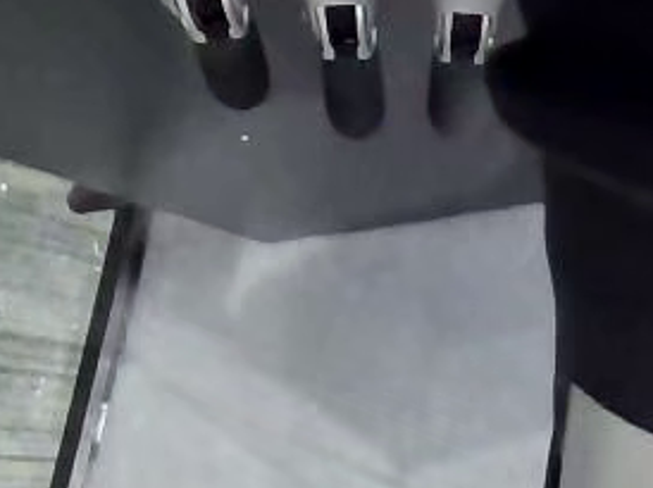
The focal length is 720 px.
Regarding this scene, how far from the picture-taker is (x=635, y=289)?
0.066 meters

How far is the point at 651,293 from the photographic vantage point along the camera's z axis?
0.212 feet

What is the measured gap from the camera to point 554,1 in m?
0.053

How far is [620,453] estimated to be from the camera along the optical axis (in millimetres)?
83

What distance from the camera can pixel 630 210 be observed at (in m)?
0.063
